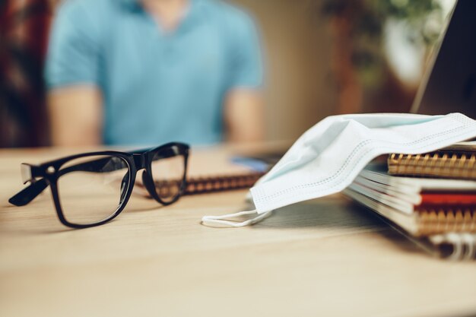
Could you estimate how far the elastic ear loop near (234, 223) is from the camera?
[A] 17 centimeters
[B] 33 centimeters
B
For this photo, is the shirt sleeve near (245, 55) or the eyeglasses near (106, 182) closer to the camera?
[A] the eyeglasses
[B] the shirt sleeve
A
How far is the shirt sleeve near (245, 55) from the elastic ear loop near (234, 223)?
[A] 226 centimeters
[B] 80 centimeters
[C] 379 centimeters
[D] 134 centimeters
B
